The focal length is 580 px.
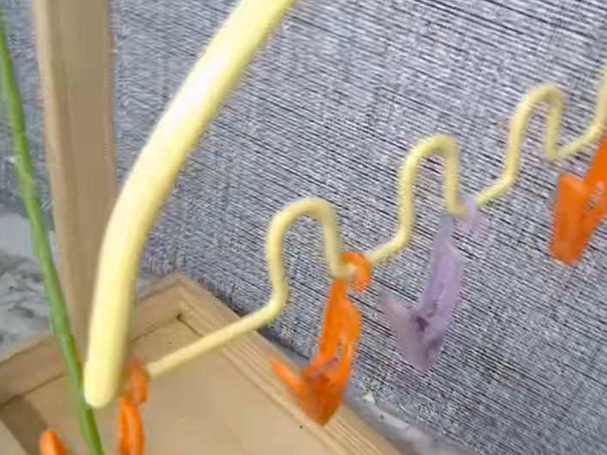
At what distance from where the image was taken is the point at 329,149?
0.550 metres

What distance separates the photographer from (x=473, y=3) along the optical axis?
43.6cm

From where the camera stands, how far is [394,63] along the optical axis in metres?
0.486

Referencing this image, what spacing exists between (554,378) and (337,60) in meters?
0.326

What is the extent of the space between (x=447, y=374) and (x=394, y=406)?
0.071 meters

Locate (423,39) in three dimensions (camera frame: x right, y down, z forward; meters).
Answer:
(0.096, -0.134, 0.466)

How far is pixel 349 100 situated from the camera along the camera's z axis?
520 mm

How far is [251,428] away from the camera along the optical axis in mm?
539

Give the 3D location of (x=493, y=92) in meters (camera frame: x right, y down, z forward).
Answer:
(0.148, -0.095, 0.448)

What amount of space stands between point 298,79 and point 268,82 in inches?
1.29

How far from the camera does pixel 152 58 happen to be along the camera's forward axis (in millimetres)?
620

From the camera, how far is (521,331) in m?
0.498

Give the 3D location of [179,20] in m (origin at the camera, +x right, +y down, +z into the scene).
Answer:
(-0.113, -0.177, 0.589)

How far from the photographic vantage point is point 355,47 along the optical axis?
0.500 metres

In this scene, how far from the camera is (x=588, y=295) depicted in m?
0.454
